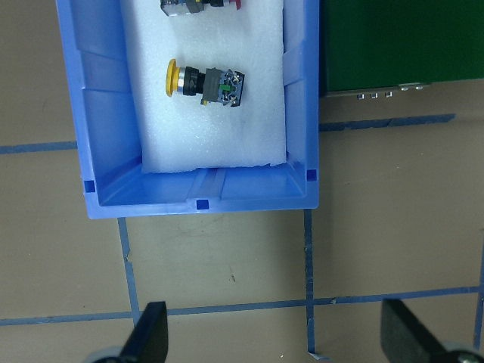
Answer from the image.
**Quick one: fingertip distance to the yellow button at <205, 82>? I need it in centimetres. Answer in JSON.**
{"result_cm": 25.9}

